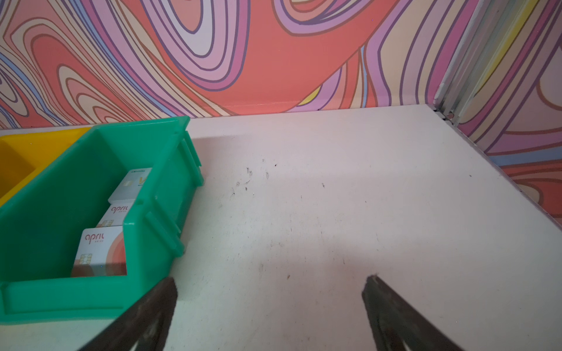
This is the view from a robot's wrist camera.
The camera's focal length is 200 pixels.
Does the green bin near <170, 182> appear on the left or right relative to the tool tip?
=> I'm going with left.
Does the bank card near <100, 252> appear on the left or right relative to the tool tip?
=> I'm going with left.
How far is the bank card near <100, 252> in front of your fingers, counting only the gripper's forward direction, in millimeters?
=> 77 millimeters.
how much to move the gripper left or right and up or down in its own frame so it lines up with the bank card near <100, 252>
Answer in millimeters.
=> Go 160 millimeters left and 58 millimeters down.
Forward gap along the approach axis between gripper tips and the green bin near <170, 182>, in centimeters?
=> About 10.5 centimeters, forward only.
